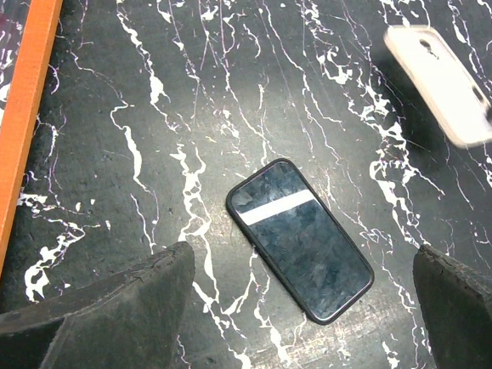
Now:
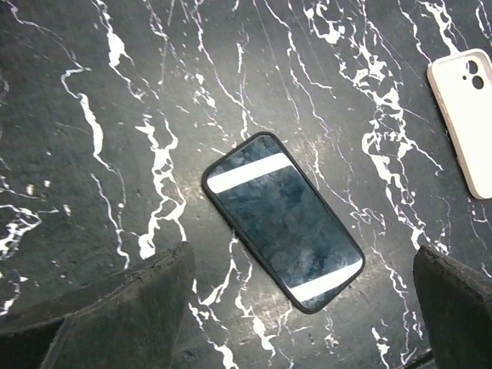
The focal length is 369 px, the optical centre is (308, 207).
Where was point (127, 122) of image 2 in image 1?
[162, 150]
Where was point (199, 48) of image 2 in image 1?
[226, 89]
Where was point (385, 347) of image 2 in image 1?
[395, 361]
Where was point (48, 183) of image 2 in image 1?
[93, 201]
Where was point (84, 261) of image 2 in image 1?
[120, 271]
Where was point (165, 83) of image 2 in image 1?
[196, 117]
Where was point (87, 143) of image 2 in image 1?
[128, 167]
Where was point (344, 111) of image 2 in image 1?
[353, 142]
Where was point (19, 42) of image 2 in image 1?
[77, 84]
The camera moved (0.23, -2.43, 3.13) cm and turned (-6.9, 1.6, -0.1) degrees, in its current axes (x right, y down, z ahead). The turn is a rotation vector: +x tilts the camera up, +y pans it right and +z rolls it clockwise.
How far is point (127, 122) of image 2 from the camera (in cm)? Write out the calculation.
In image 1: (162, 150)
Lens distortion: small
Corrected for the turn = (162, 150) rotated by (6.9, -1.6, 0.1) degrees = (146, 102)
Parallax in y = 102 − 122 = -20 px
Pixels from centre = 102 − 207 = -105 px
Depth = (focal length × move down − pixels from centre × move ahead) / parallax = (369 × (-2.43) − (-105) × 3.13) / (-20) = (-896.67 − (-328.65)) / (-20) = -568.02 / (-20) = 28.4 cm
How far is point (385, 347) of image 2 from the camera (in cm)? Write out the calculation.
In image 1: (395, 361)
Lens distortion: small
Corrected for the turn = (395, 361) rotated by (6.9, -1.6, 0.1) degrees = (381, 310)
Parallax in y = 310 − 347 = -37 px
Pixels from centre = 310 − 207 = 103 px
Depth = (focal length × move down − pixels from centre × move ahead) / parallax = (369 × (-2.43) − 103 × 3.13) / (-37) = (-896.67 − 322.39) / (-37) = -1219.06 / (-37) = 32.9 cm
